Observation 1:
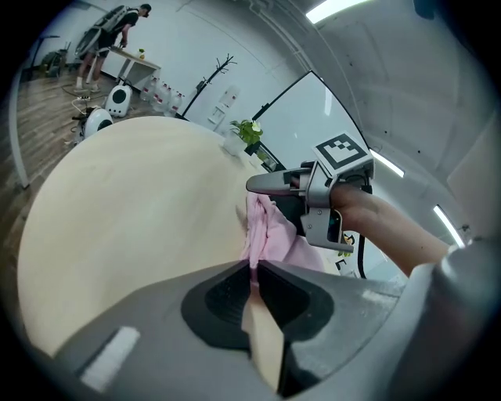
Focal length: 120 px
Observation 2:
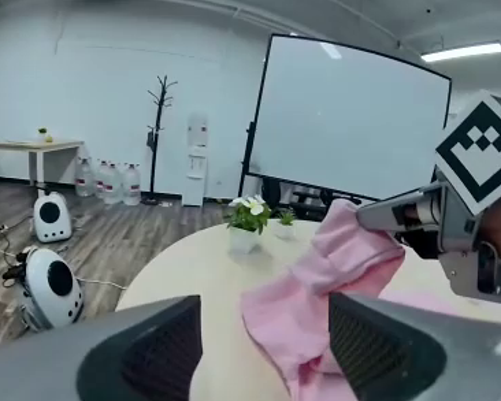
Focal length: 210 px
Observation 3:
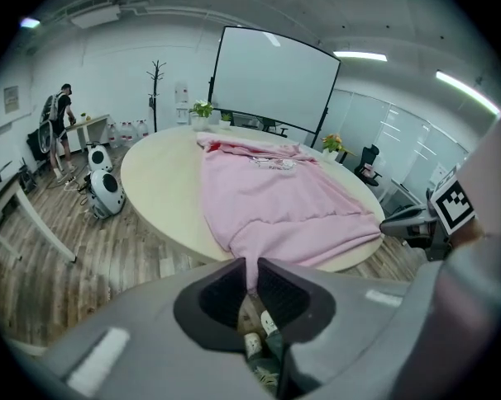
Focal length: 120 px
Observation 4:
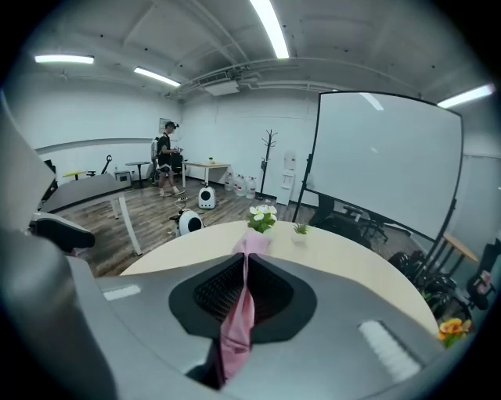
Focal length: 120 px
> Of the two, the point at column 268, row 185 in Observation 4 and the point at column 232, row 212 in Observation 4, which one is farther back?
The point at column 268, row 185 in Observation 4.
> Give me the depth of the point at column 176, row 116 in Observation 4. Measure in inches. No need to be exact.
143 inches.
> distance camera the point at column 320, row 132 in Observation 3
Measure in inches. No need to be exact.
138 inches.
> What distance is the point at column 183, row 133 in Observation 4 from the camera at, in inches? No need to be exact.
153 inches.
